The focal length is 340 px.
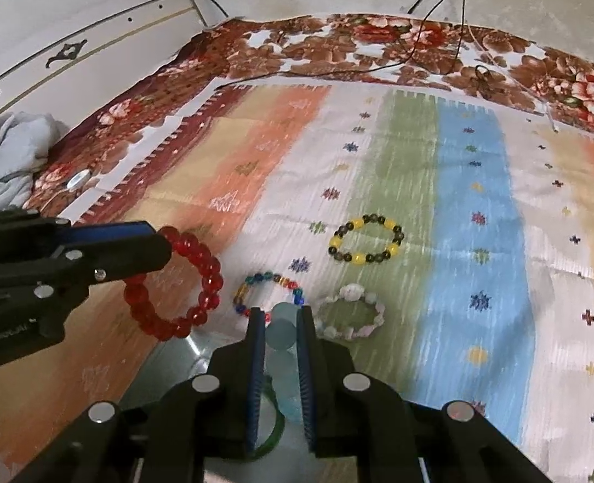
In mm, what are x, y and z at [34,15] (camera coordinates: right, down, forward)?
(-710, -623, 545)

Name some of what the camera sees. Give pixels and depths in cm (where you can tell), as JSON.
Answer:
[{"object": "white bead bracelet", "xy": [351, 311]}, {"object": "multicoloured bead bracelet", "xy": [266, 292]}, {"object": "striped bed cover", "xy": [474, 212], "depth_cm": 37.6}, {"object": "yellow-and-dark bracelet", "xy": [367, 240]}, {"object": "red bead bracelet", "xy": [173, 289]}]

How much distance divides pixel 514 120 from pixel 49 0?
3.962 ft

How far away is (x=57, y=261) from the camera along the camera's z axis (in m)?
0.101

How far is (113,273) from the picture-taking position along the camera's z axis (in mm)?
123

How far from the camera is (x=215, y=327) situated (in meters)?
0.307

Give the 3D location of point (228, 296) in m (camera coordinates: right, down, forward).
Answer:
(-0.068, 0.055, 0.331)

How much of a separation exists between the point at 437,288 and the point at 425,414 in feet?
0.884

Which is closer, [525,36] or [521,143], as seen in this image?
[521,143]

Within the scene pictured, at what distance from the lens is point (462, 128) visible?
516mm

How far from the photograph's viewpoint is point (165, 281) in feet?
1.138

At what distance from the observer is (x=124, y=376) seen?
26.2 cm

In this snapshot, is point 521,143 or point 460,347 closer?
point 460,347

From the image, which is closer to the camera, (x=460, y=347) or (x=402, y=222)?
(x=460, y=347)

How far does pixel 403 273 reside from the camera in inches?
13.11

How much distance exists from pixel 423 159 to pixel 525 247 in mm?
202

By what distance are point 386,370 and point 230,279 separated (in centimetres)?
18.0

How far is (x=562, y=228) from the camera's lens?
13.31 inches
